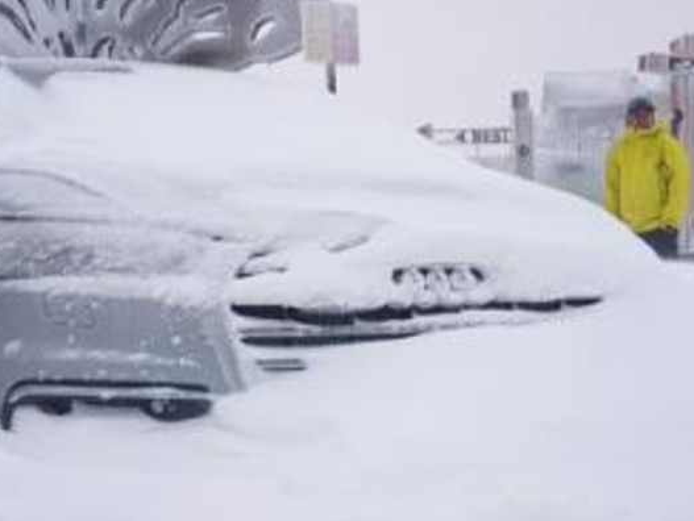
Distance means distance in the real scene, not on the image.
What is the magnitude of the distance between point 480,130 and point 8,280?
10.3m

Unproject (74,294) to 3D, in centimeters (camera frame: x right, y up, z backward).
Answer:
(-67, -8, -291)

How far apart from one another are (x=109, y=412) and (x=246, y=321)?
1.34 ft

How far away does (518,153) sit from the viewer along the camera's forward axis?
1240 cm

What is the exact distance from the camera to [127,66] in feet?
15.3

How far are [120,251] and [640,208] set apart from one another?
516cm

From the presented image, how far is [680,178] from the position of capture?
7.37m

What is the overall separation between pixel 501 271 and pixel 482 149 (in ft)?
33.0

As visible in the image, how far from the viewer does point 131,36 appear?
59.3 ft

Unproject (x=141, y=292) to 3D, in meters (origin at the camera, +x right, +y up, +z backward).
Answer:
(-0.50, -0.08, -2.89)

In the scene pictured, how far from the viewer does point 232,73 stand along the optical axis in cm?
494

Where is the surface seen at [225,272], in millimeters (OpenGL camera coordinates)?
(-297, -31, -2897)

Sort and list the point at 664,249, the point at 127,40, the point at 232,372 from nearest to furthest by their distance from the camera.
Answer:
1. the point at 232,372
2. the point at 664,249
3. the point at 127,40

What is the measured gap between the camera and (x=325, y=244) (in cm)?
301

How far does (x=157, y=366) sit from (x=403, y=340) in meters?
0.62

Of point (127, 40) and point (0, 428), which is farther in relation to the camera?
point (127, 40)

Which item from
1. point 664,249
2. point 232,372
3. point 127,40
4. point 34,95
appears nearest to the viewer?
point 232,372

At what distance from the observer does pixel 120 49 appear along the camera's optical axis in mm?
17589

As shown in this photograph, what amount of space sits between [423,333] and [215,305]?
1.78 ft

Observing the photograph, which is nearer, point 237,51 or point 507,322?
point 507,322

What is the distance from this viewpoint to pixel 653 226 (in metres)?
7.45

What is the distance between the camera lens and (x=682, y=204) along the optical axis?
744cm

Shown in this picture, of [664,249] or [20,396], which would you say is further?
[664,249]
